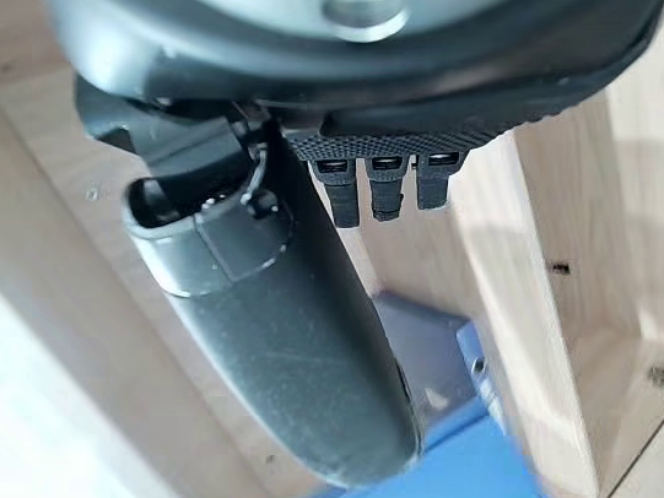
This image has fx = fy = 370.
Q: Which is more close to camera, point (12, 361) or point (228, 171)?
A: point (228, 171)
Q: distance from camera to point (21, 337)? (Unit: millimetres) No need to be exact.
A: 202 mm
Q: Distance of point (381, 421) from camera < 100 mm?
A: yes
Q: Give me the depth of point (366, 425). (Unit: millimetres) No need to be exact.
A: 84 mm
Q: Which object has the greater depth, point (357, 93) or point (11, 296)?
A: point (11, 296)
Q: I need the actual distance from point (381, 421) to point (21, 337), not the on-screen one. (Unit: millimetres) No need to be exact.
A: 210 mm
